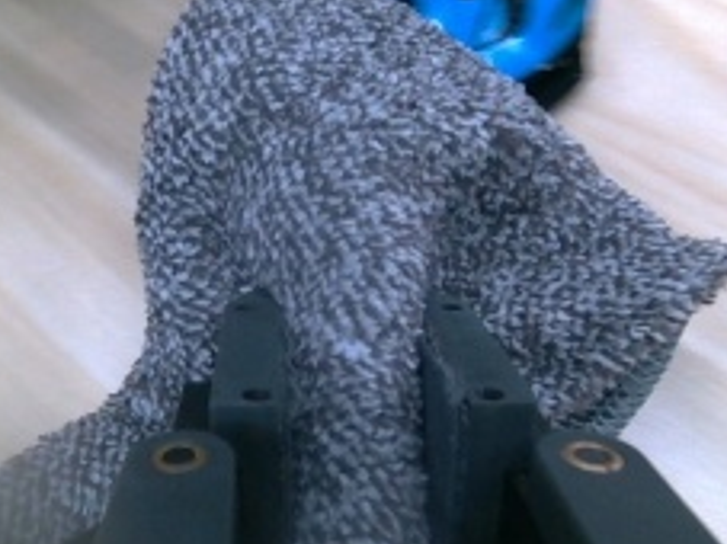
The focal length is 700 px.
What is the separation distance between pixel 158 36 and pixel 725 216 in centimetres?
13.8

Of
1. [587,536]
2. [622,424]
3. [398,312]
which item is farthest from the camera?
[622,424]

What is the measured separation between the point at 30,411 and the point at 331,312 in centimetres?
8.7

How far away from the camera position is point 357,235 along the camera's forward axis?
8.9 cm

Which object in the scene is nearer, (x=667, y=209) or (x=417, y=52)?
(x=417, y=52)

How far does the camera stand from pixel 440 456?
7.6 cm

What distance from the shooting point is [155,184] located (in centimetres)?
11.0

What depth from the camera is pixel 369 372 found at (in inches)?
3.18

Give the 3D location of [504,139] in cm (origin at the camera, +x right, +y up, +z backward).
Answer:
(1.8, 1.8, -9.7)

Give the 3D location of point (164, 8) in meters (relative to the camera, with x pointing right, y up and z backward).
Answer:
(-0.052, 0.069, -0.180)

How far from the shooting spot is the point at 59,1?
182mm

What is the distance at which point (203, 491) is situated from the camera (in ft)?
0.193

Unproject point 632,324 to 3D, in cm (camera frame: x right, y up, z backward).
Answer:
(3.5, -0.7, -9.7)

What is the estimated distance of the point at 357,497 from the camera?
7.3cm

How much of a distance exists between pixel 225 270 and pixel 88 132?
0.280 feet

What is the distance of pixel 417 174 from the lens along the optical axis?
3.71 inches

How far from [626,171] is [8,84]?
15.1 cm

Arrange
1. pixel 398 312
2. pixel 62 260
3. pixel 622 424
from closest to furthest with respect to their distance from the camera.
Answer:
pixel 398 312 → pixel 622 424 → pixel 62 260

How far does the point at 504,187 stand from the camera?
0.326ft

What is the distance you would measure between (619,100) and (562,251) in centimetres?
8.0

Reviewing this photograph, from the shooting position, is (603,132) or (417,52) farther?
(603,132)

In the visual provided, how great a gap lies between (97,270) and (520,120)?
9.8cm

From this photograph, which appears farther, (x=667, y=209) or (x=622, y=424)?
(x=667, y=209)
